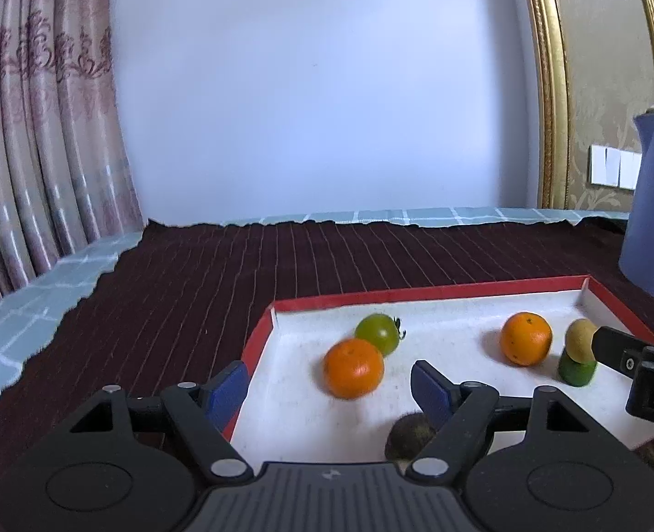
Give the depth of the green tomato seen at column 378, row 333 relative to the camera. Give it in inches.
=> 9.9 inches
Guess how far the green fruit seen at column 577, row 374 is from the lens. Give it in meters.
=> 0.188 meters
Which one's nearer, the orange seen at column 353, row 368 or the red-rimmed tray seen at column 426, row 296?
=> the orange
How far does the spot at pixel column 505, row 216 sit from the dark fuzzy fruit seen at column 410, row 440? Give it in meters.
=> 0.517 meters
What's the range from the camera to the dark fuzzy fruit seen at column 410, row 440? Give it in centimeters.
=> 16.5 centimeters
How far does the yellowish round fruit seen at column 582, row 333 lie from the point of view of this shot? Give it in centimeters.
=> 18.0 centimeters
